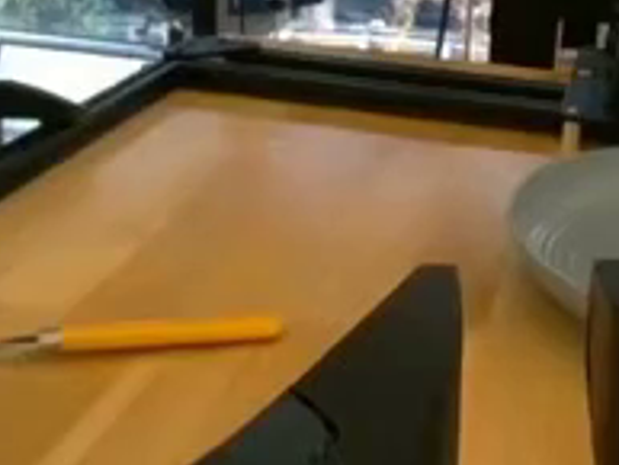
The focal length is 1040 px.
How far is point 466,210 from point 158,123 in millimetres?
243

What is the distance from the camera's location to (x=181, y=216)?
1.980ft

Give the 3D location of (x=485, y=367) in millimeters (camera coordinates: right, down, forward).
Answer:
(80, 60, 465)

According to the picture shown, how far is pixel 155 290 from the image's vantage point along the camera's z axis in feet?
1.718

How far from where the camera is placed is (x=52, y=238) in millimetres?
574

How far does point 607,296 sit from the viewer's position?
0.316 feet

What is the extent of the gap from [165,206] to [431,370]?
0.546 meters

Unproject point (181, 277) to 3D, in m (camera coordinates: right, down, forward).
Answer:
(-0.063, 0.022, 0.538)

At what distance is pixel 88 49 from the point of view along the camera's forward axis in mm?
3433

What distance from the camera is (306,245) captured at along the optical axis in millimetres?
572

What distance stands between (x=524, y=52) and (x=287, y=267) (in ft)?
2.052

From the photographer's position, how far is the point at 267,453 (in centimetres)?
6.8

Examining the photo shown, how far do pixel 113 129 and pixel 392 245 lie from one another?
249 mm

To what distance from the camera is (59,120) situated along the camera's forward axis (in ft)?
2.260

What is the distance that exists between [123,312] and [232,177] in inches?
6.78

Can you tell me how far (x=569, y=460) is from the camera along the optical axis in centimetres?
40.3

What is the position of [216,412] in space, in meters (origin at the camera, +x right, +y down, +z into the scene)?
(-0.036, 0.071, 0.432)

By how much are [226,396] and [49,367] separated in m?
0.078
